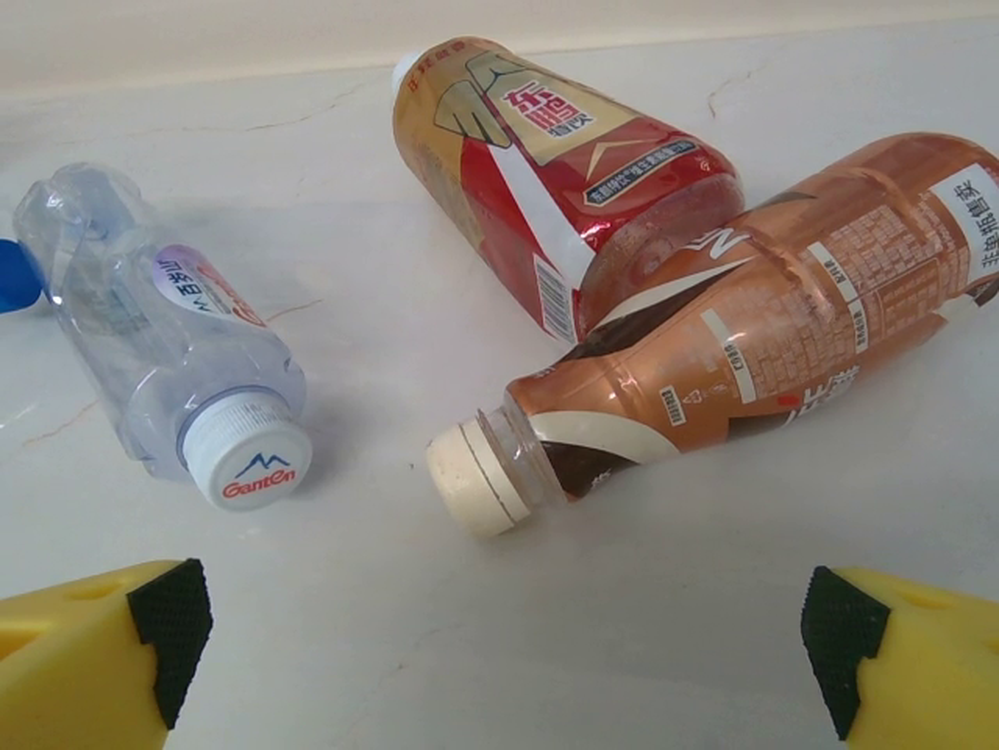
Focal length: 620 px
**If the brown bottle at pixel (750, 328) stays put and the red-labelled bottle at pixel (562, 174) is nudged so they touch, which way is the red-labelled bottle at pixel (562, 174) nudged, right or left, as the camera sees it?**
Right.

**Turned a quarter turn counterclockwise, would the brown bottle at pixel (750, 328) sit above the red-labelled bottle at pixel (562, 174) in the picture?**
Yes.

